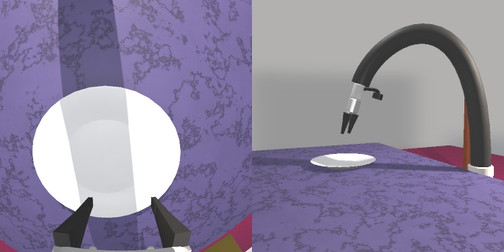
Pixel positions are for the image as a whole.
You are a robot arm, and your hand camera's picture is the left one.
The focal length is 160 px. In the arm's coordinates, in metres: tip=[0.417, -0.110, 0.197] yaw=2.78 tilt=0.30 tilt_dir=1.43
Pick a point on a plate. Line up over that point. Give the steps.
Plate: pixel (106, 150)
Spot straight below the gripper: (116, 151)
Offset right in the picture ≈ -0.018 m
Offset up in the picture ≈ 0.003 m
Picture right, in the arm's axes = (cos(yaw), sin(yaw)) = (cos(2.78), sin(2.78)) = (-0.935, 0.354)
Picture up, in the arm's axes = (-sin(yaw), cos(yaw)) = (-0.354, -0.935)
Move = offset right · picture right + offset up · picture up = -0.018 · (-0.935, 0.354) + 0.003 · (-0.354, -0.935) = (0.016, -0.009) m
Goal = tip + move = (0.417, -0.110) + (0.016, -0.009) = (0.433, -0.119) m
Length of the move = √(0.016² + (-0.009)²) = 0.018 m
Lined up already (within 0.02 m)? 0.018 < 0.02, so yes
